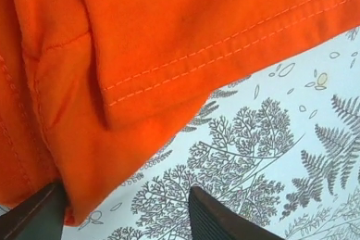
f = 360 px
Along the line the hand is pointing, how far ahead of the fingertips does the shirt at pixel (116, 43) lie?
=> The approach-axis offset between the TCP and the shirt at pixel (116, 43) is 27 mm.
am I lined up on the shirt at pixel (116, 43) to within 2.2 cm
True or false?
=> False.
